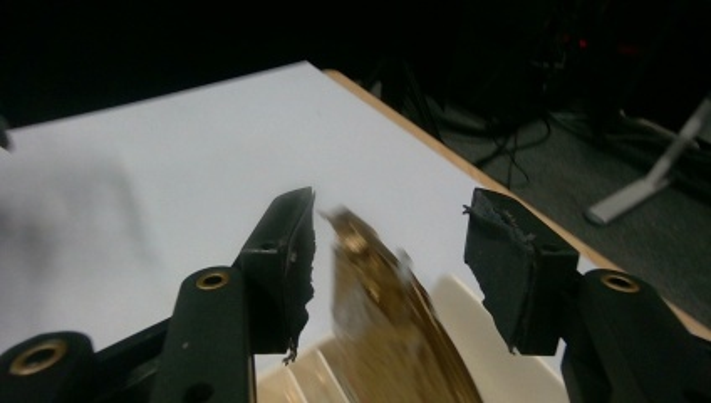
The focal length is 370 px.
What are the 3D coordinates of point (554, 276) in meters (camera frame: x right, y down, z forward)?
(0.039, 0.015, 0.071)

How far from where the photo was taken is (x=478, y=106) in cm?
160.3

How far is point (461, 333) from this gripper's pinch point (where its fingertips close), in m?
0.170

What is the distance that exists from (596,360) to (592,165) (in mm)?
1830

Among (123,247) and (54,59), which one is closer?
(123,247)

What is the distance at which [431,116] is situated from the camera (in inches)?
65.11

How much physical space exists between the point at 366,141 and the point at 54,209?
0.380 m

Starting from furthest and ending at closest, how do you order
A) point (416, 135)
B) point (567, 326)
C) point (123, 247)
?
point (416, 135), point (123, 247), point (567, 326)

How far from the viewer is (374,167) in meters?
0.473

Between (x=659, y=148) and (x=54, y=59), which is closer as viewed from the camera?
(x=54, y=59)

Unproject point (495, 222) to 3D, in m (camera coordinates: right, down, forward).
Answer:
(0.034, 0.005, 0.087)

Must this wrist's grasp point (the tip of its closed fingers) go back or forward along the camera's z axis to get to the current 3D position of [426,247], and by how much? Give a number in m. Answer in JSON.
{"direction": "forward", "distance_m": 0.264}

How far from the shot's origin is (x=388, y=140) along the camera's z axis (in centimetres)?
51.9

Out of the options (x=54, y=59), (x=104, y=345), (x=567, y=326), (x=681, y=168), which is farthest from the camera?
(x=681, y=168)

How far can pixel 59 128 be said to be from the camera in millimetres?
519

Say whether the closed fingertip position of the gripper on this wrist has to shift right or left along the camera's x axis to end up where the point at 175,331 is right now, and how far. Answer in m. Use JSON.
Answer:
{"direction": "left", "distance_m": 0.035}

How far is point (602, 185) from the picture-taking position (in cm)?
149.0

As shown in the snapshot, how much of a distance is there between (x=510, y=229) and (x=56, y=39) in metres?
1.125

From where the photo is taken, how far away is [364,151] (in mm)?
497

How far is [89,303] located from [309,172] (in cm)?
26.0

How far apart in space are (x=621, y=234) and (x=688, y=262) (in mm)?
204

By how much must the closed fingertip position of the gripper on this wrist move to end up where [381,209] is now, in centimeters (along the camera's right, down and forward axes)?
(2.1, 0.3, 30.4)

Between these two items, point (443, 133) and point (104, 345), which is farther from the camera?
point (443, 133)

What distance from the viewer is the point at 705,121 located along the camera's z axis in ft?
4.138

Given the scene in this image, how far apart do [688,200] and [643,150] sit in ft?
1.076

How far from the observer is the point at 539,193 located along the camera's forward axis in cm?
144.0

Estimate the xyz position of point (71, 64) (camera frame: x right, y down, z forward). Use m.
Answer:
(-0.693, -0.333, 0.884)
